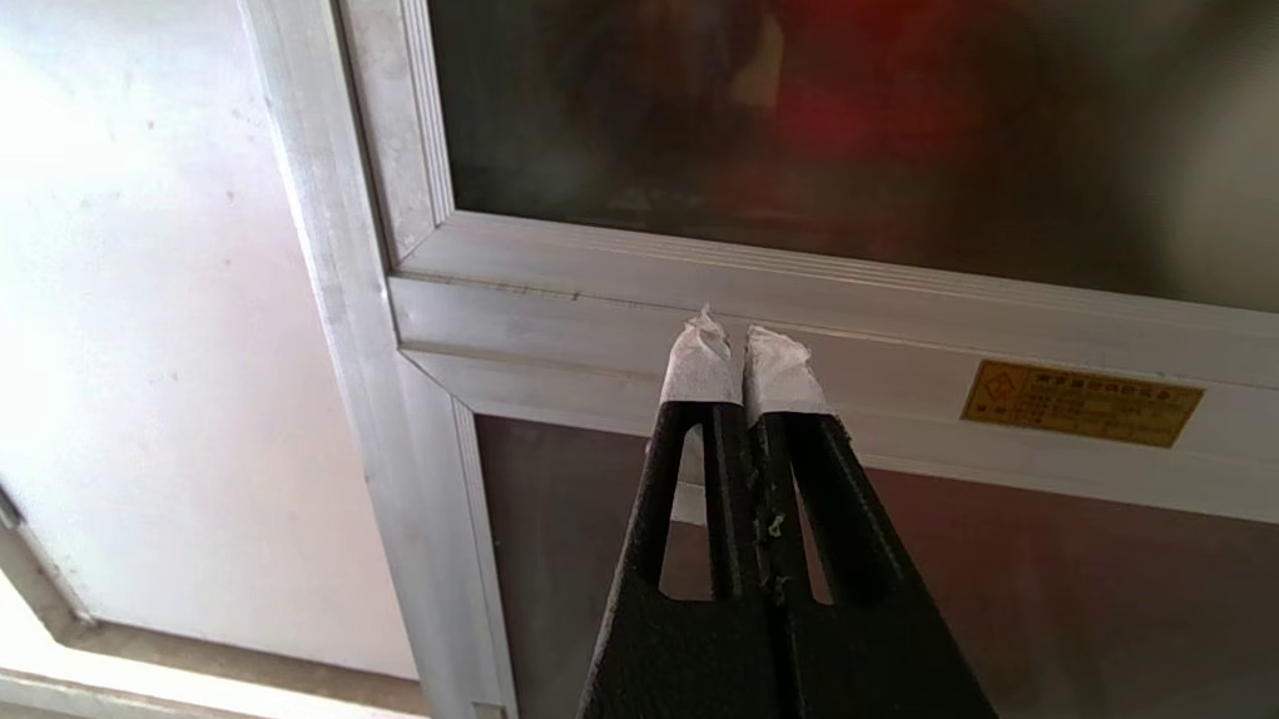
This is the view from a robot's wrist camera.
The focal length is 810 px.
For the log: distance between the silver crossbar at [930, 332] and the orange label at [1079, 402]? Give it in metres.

It comes to 0.073 m.

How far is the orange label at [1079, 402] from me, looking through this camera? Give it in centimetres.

Somewhere near 34.8 cm.

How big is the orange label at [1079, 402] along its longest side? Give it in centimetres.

Roughly 9.2 cm.

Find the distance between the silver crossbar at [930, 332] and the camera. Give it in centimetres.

Roughly 34.3 cm from the viewpoint.

